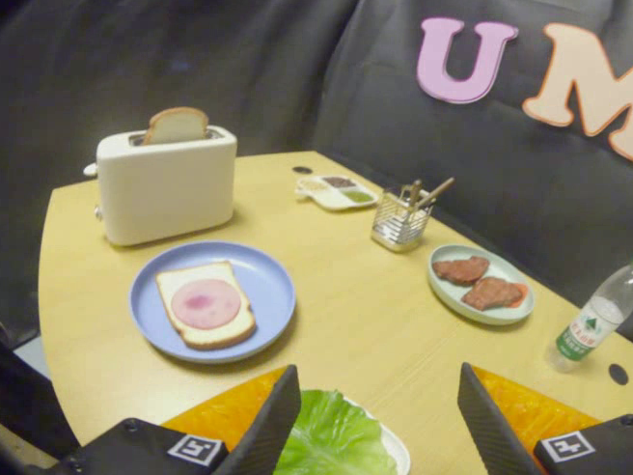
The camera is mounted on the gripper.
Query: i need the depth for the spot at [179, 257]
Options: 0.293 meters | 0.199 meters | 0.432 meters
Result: 0.432 meters
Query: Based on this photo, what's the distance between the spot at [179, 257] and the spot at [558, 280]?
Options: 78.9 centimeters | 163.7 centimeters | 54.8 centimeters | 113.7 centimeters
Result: 78.9 centimeters
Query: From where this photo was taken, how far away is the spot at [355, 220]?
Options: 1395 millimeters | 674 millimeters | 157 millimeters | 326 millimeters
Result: 674 millimeters
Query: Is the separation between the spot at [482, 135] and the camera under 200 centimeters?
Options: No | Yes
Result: Yes
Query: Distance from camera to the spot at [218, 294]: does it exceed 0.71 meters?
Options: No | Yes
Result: No
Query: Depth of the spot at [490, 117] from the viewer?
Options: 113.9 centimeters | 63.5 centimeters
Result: 63.5 centimeters
